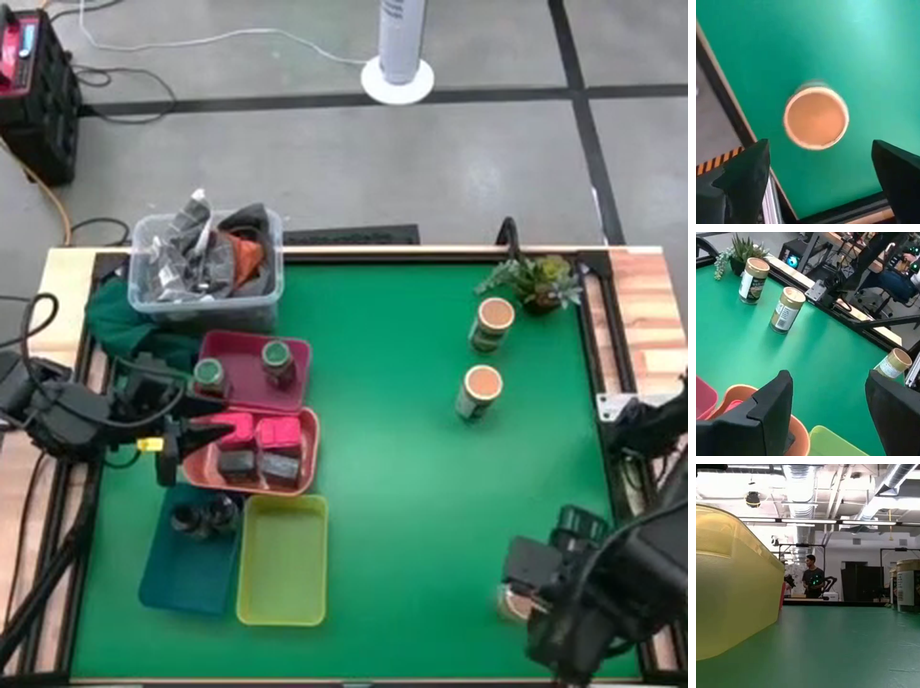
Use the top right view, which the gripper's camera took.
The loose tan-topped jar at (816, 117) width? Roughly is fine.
60 mm
